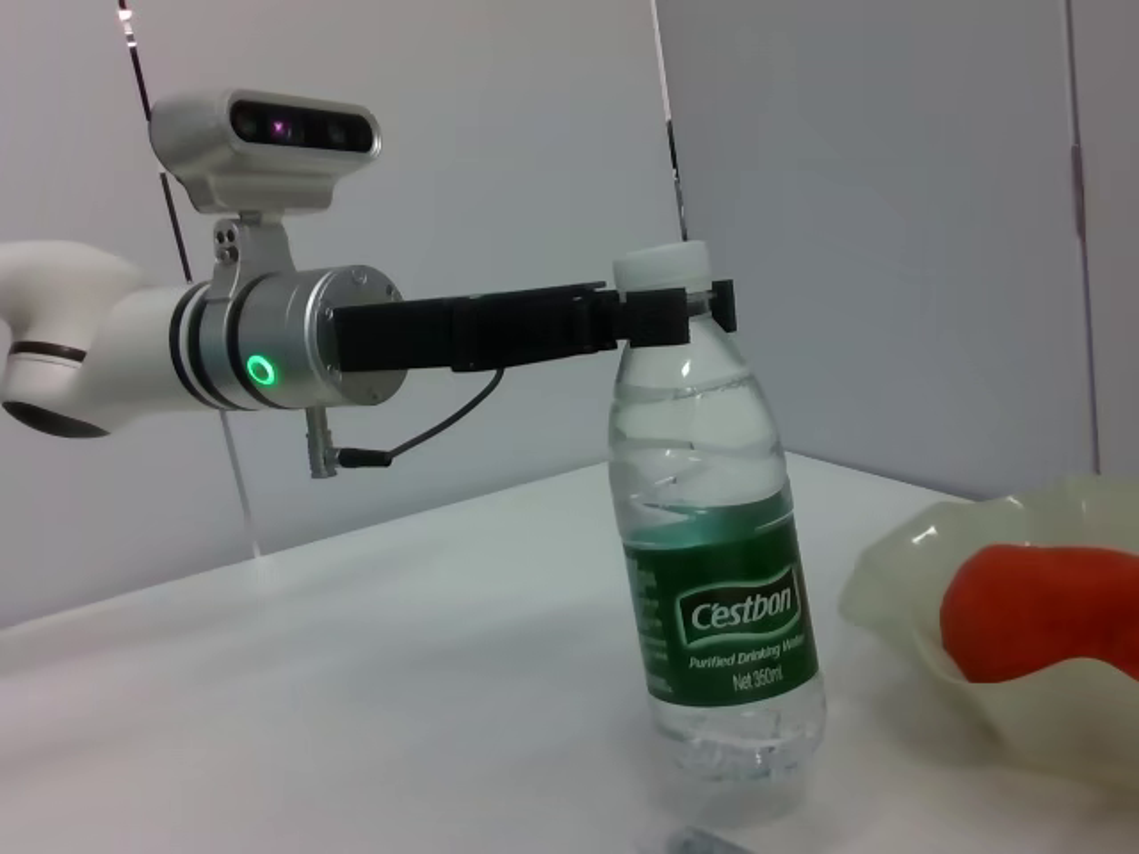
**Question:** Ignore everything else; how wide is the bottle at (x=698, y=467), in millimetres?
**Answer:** Approx. 56 millimetres.

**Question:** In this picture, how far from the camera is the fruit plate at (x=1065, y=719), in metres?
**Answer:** Approx. 0.361 metres.

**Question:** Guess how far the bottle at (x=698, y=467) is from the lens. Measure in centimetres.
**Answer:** Approx. 34.1 centimetres.

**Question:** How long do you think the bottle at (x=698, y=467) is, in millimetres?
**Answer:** Approx. 177 millimetres.

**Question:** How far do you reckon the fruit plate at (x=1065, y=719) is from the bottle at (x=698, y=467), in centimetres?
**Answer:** Approx. 15.0 centimetres.

